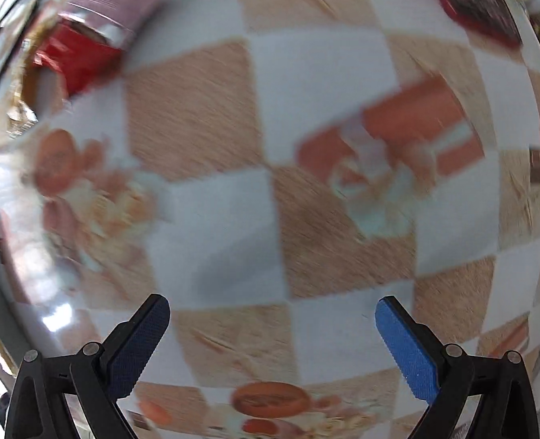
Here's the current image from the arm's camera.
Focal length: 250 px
Q: Find the distance between the spot at pixel (369,263) and the spot at pixel (353,323). Measure in mm. Reply in plain English.
A: Straight-line distance, the spot at pixel (369,263) to the spot at pixel (353,323): 33 millimetres.
Q: Need depth of the spot at pixel (113,110) from the camera. Measure in mm. Use a full sentence.
A: The range from the camera to the spot at pixel (113,110) is 99 millimetres.
Q: Report the depth value at the spot at pixel (382,61). Measure in mm. Use a full sentence.
A: From the look of it, the spot at pixel (382,61) is 88 millimetres from the camera.
Q: how far away is the spot at pixel (369,263) from the camera in this shot
Measure in mm. Use a full sentence.
A: The estimated depth of the spot at pixel (369,263) from the camera is 107 millimetres.
Q: depth of the spot at pixel (353,323)
Measure in mm. Use a full sentence.
A: From the lens, the spot at pixel (353,323) is about 114 millimetres away.
Q: Could you work out the distance between the spot at pixel (116,186) and the spot at pixel (299,84), in mm? Use a full sentence.
A: The distance separating the spot at pixel (116,186) and the spot at pixel (299,84) is roughly 98 millimetres.
Q: what is distance between the spot at pixel (113,110) and the spot at pixel (382,61)
Measure in mm. Use a full sentence.
A: distance from the spot at pixel (113,110) to the spot at pixel (382,61) is roughly 132 millimetres
Q: Tell me if the spot at pixel (70,139) is nearer to the camera than 60 millimetres.
A: No
